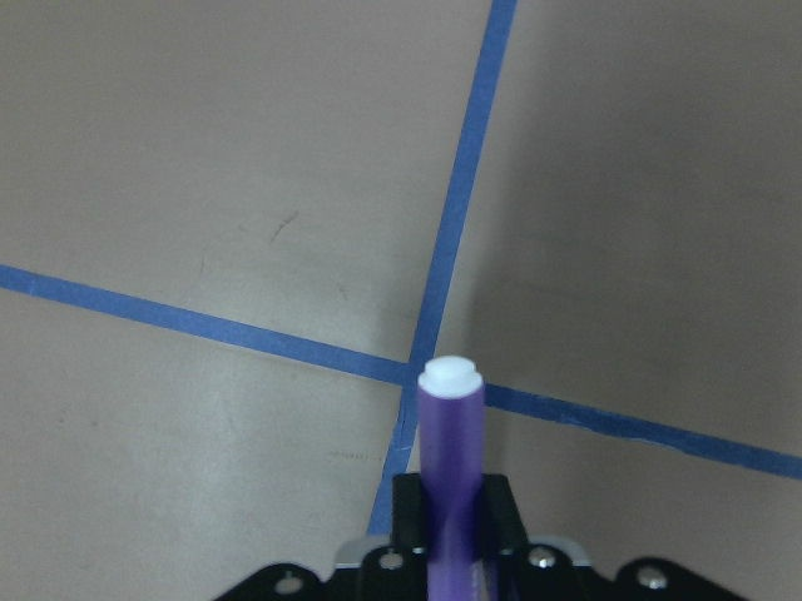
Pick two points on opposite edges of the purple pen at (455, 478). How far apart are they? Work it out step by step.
True size ≈ 1.5 cm
Edge pixels: (422, 478), (481, 478)
Size in pixels = 481 − 422 = 59 px
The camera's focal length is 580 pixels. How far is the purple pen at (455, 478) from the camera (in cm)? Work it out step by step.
Distance = focal length × true size / size in pixels = 580 × 1.5 / 59 = 14.7 cm
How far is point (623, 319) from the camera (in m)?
0.25
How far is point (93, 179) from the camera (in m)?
0.25
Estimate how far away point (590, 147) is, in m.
0.24
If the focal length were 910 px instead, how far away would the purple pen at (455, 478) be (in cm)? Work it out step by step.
Distance = focal length × true size / size in pixels = 910 × 1.5 / 59 = 23.1 cm
